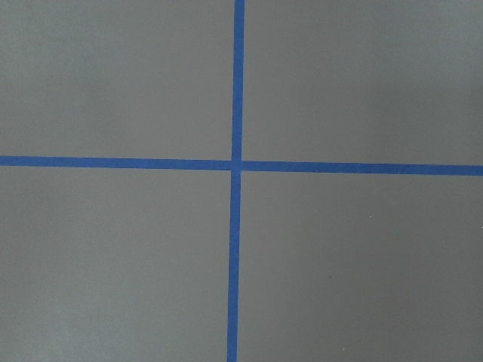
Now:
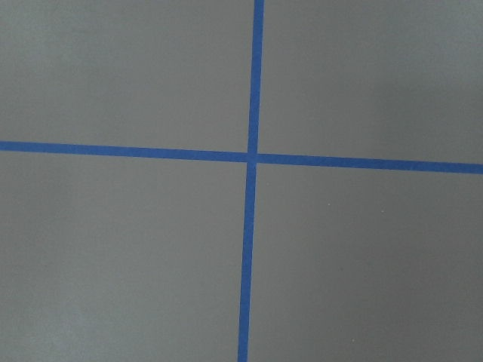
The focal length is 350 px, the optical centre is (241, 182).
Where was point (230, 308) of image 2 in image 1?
[218, 320]
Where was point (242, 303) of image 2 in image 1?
[230, 314]
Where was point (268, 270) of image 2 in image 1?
[255, 280]
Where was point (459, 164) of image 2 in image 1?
[449, 166]
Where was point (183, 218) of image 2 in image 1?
[167, 229]
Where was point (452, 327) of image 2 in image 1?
[445, 333]
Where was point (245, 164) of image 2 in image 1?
[229, 172]
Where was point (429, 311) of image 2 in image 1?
[421, 318]
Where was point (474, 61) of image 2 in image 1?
[462, 60]
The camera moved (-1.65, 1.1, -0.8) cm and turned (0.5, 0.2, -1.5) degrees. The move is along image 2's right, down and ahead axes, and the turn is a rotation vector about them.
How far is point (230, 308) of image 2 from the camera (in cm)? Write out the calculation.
In image 1: (218, 320)
Lens distortion: small
With the camera's turn undone = (218, 320) rotated by (-0.5, -0.2, 1.5) degrees = (213, 323)
Shift in x = 213 - 230 = -17 px
Pixels from centre = 213 - 241 = -28 px
Depth = (focal length * move right - pixels from centre * move ahead) / shift = (350 * (-1.65) - (-28) * (-0.8)) / (-17) = (-577.5 - 22.4) / (-17) = -599.9 / (-17) = 35.3 cm
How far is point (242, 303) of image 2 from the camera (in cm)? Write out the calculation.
In image 1: (230, 314)
Lens distortion: small
With the camera's turn undone = (230, 314) rotated by (-0.5, -0.2, 1.5) degrees = (225, 317)
Shift in x = 225 - 242 = -17 px
Pixels from centre = 225 - 241 = -16 px
Depth = (focal length * move right - pixels from centre * move ahead) / shift = (350 * (-1.65) - (-16) * (-0.8)) / (-17) = (-577.5 - 12.8) / (-17) = -590.3 / (-17) = 34.7 cm
